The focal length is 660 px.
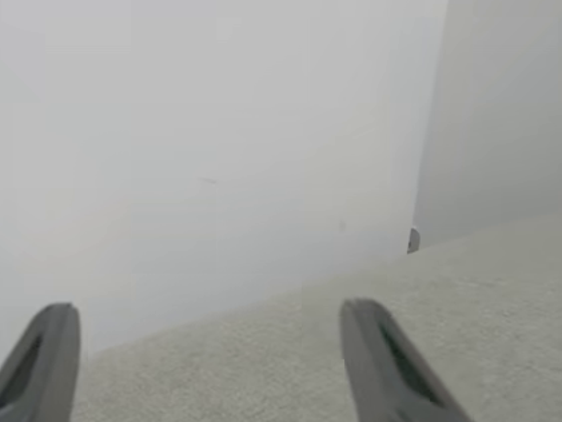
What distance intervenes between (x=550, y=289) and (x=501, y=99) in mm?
390

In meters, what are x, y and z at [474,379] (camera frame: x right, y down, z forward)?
(0.080, 0.070, 0.285)

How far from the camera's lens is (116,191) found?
0.438m

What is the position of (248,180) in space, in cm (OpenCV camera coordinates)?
(-2.6, -2.5, 51.7)

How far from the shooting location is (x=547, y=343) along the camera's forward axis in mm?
319

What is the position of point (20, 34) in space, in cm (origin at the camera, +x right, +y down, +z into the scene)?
(-15.0, -10.3, 36.6)

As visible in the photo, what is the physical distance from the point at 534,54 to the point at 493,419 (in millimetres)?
577

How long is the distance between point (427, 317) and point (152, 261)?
0.215 meters

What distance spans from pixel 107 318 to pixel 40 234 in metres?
0.086

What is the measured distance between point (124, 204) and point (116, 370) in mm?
178

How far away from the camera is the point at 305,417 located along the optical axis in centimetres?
25.8

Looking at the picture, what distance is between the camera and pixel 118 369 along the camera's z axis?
0.290 meters

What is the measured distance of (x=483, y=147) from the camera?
72.9 centimetres

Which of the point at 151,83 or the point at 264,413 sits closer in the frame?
the point at 264,413

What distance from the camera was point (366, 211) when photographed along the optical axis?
62.6 cm

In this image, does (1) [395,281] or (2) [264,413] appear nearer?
(2) [264,413]

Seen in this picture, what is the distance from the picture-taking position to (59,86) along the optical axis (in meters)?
0.391

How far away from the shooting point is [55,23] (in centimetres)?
37.8

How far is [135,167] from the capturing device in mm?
444

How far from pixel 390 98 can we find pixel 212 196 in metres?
0.206
